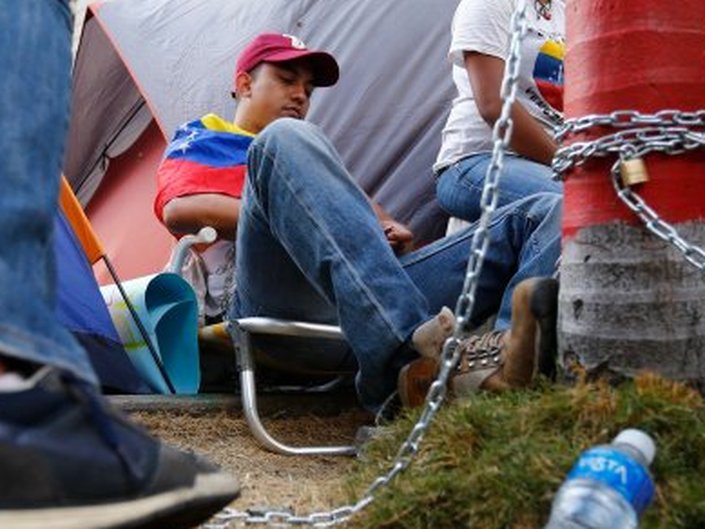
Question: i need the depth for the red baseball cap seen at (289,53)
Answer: 224 cm.

